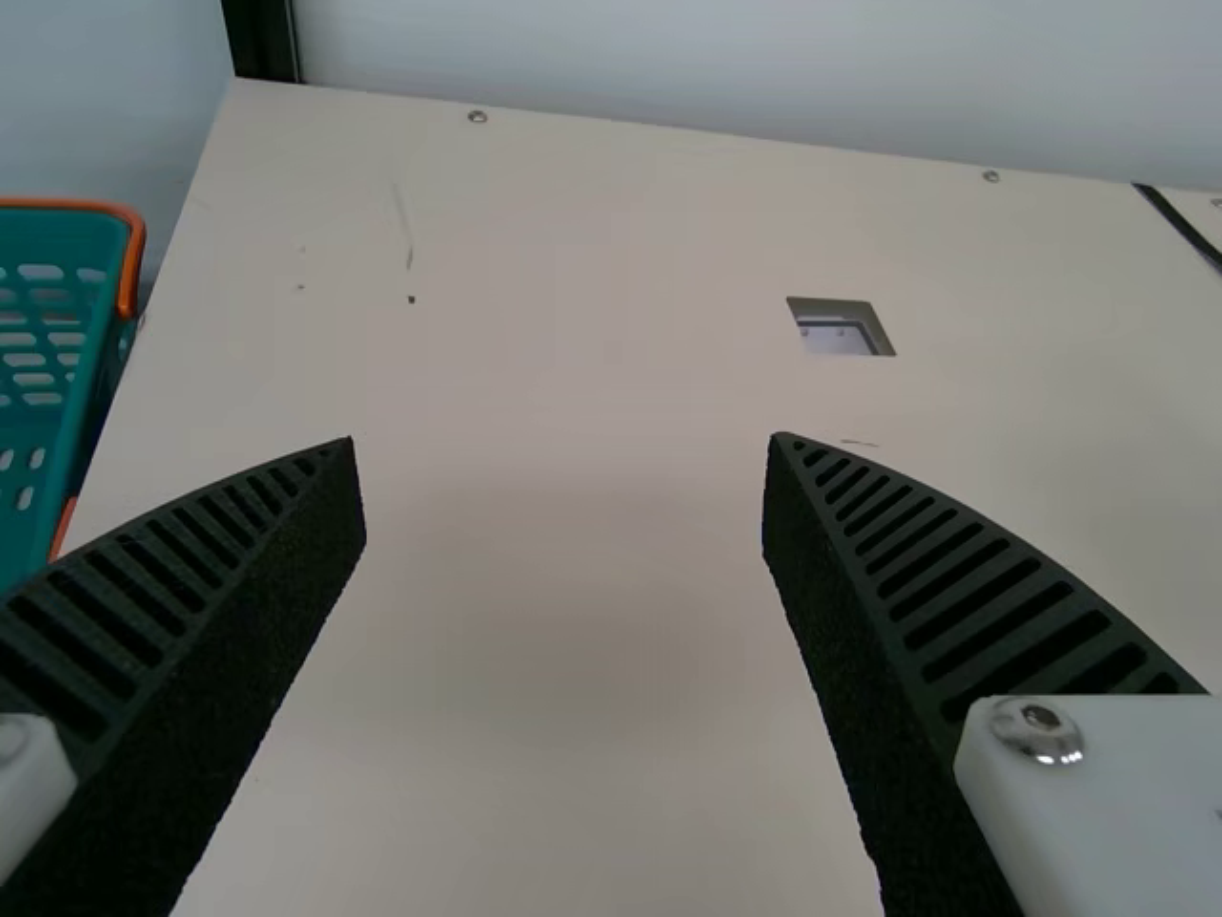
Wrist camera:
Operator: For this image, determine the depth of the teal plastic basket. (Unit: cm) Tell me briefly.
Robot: 51.0 cm, roughly.
